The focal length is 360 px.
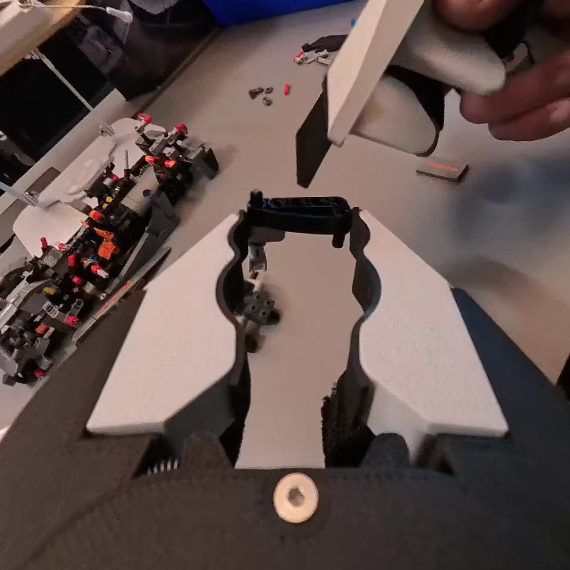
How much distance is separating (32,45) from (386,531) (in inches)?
19.15

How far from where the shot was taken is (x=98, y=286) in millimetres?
330

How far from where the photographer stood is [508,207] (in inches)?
8.39

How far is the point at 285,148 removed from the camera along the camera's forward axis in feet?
1.107

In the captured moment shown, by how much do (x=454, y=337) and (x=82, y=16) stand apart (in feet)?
2.043

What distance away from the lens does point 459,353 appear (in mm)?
75

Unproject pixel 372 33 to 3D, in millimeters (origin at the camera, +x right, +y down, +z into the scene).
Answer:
(28, -81, 105)

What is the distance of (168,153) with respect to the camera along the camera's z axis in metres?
0.369

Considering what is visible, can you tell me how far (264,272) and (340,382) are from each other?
106 millimetres

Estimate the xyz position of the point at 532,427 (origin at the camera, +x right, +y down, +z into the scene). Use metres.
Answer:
(0.043, 0.024, 0.063)

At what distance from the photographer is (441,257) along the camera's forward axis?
0.218m

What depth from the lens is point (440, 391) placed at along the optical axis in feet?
0.226

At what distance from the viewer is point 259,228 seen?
13.7cm

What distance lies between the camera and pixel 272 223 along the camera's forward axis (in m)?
0.133

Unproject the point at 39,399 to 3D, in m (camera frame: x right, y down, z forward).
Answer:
(-0.045, 0.021, 0.070)

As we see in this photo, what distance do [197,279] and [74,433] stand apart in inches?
1.71
